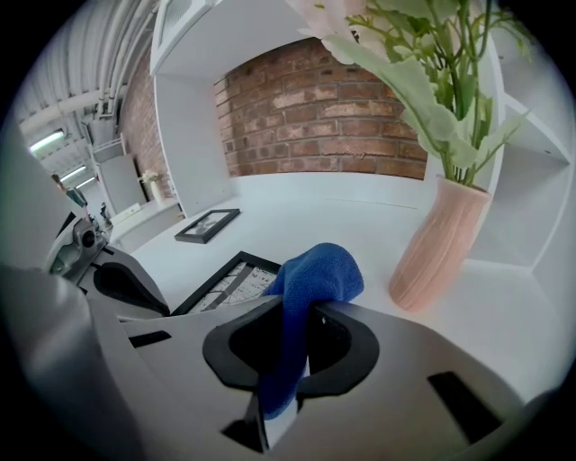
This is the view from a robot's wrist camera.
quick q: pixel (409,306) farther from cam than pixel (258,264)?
Nope
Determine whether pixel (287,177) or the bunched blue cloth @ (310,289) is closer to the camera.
the bunched blue cloth @ (310,289)
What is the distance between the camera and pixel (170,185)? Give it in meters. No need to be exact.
0.76 m or so.
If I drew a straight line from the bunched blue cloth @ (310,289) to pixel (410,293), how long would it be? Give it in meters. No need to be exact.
That's roughly 0.10 m.
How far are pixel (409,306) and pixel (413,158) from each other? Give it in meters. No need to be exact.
Around 0.43 m, point to point.
